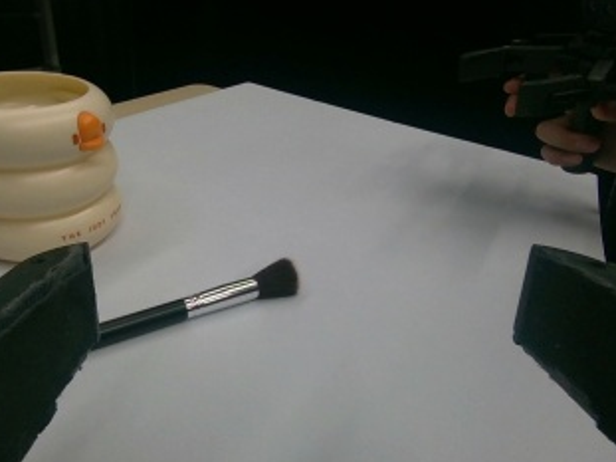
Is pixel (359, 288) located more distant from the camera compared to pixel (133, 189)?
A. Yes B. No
B
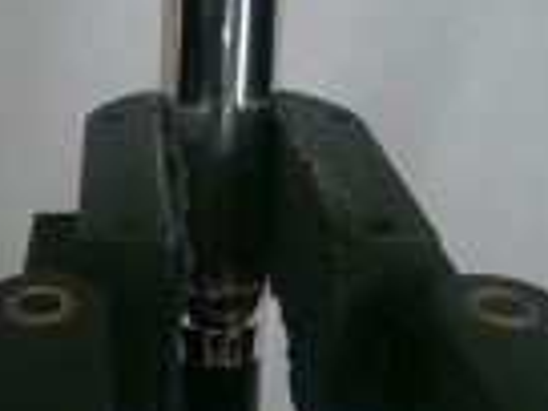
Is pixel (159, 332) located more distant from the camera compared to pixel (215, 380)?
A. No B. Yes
A
